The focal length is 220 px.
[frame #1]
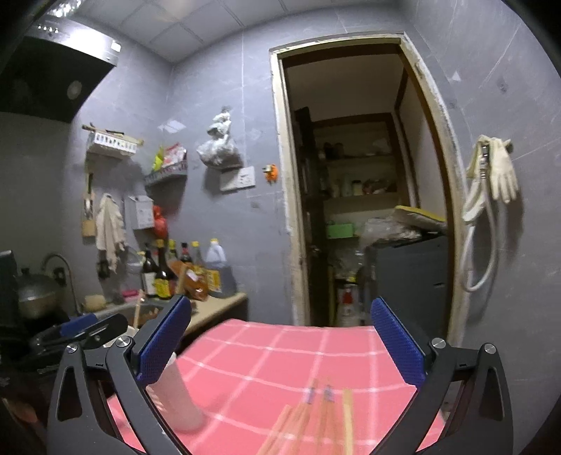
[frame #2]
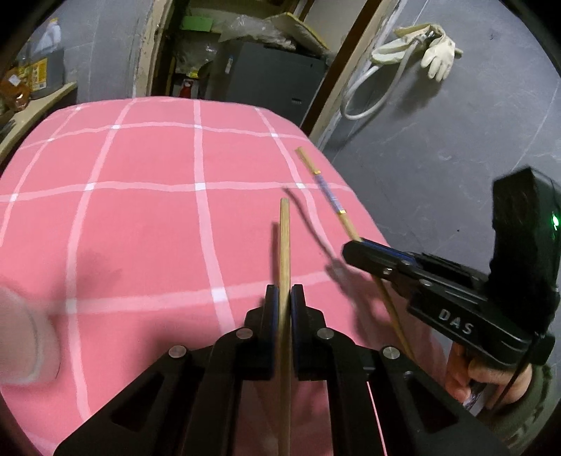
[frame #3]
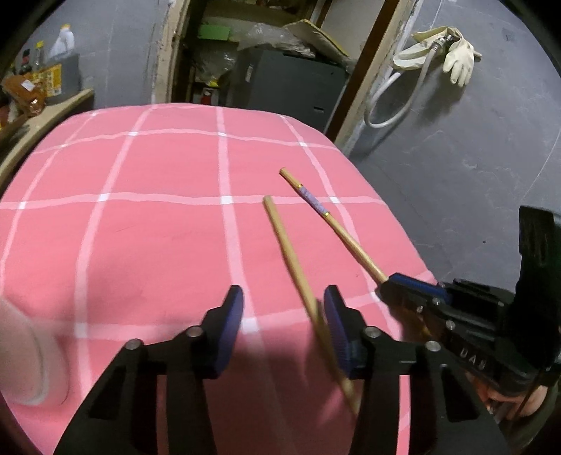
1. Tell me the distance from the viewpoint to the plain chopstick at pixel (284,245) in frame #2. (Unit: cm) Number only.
14.7
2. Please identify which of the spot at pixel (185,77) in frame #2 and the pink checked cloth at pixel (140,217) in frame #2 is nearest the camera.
pink checked cloth at pixel (140,217) in frame #2
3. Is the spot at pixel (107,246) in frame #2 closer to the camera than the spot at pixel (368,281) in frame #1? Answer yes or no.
yes
